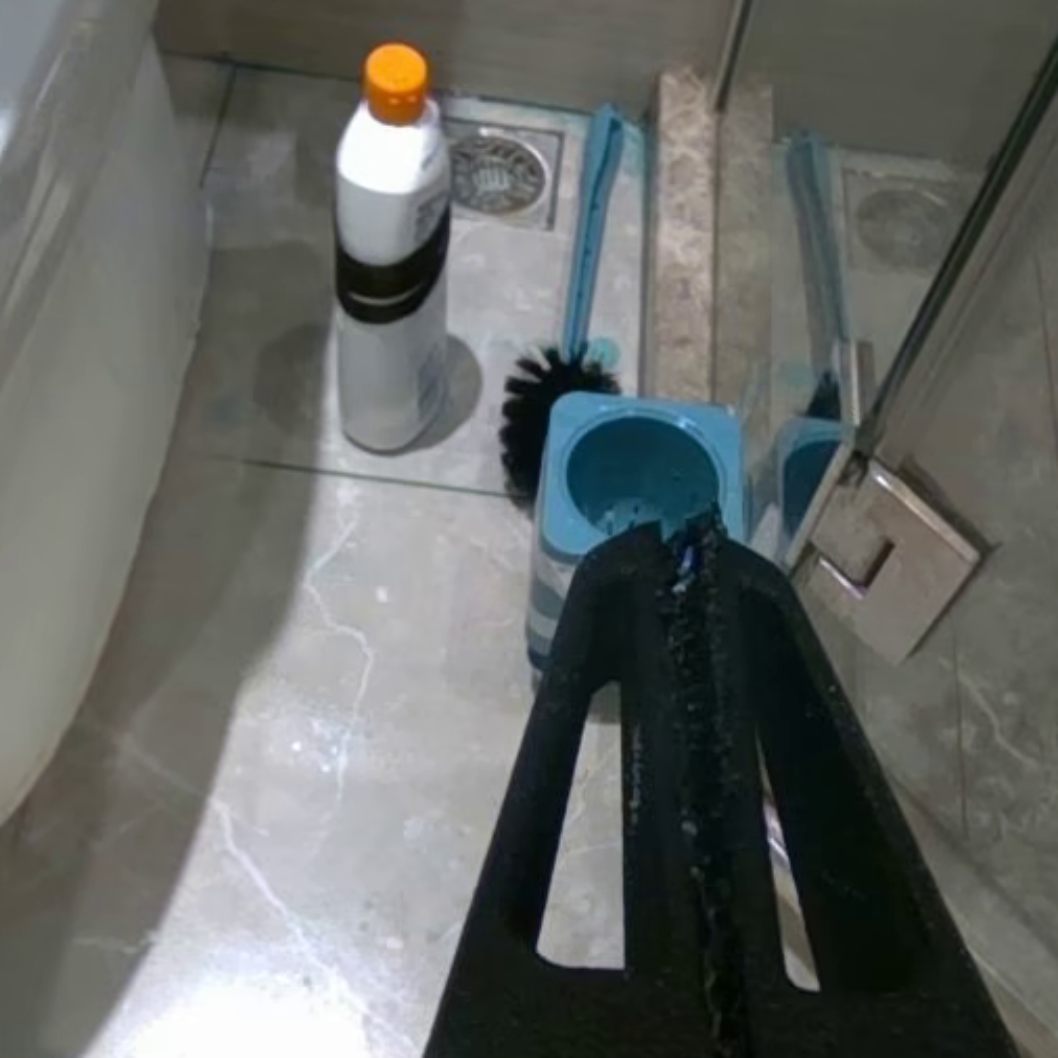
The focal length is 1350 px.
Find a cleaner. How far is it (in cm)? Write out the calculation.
Location: (394, 239)
Endpoints: (334, 247), (447, 249)
Size in the image = √((447 - 334)² + (249 - 247)²) = 113 px
Physical size ≈ 6.3 cm
Depth = focal length × physical size / size in the image = 1350 × 6.3 / 113 = 75.3 cm
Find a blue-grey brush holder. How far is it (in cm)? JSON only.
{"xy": [632, 481], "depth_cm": 73.1}
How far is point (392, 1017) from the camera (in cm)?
70.8
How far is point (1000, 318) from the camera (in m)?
0.433
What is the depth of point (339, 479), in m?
0.857
